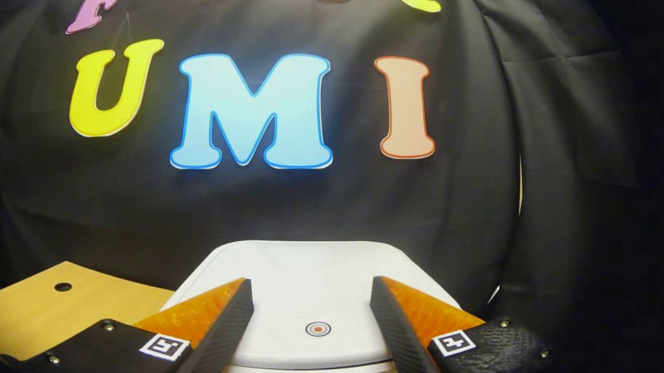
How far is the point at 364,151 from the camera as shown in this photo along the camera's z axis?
0.552 m

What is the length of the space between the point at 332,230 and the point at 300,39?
0.510m

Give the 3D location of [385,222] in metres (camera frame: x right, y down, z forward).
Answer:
(0.126, 0.096, 0.579)

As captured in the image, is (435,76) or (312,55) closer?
(312,55)

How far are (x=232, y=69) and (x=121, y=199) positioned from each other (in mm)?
436

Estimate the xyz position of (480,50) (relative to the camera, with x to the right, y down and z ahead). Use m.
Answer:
(0.468, -0.460, 0.567)

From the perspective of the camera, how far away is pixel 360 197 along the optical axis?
56.0 cm

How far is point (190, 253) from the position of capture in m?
0.491

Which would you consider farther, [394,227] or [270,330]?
[394,227]

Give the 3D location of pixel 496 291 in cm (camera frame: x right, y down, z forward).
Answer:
(52.1, 37.9, 59.9)

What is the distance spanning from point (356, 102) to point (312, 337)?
20.67 inches

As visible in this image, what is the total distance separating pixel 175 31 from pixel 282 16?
28.1 cm

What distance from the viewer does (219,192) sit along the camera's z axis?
49.2cm

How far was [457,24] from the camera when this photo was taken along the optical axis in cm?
56.6

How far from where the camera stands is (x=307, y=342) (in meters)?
0.113

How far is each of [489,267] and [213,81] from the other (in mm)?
926

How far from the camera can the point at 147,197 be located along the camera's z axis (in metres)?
0.457

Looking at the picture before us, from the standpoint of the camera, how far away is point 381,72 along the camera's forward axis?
1.784 feet

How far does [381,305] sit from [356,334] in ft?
0.082

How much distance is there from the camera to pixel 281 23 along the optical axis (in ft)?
1.569

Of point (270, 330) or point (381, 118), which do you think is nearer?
point (270, 330)
